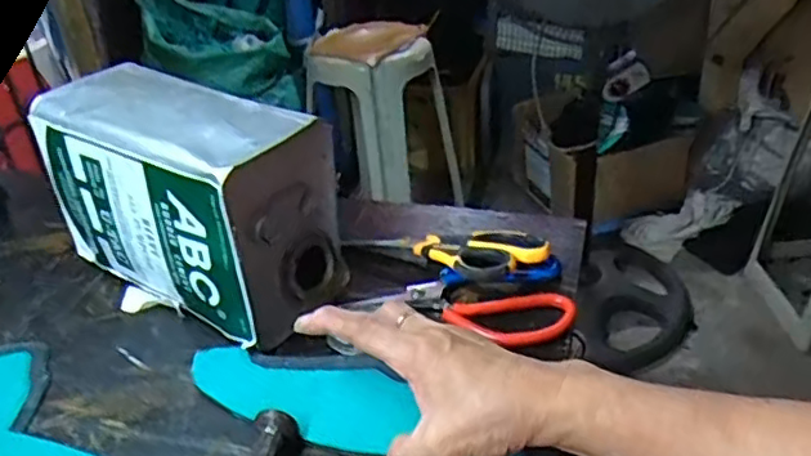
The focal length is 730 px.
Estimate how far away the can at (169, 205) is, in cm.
58.7
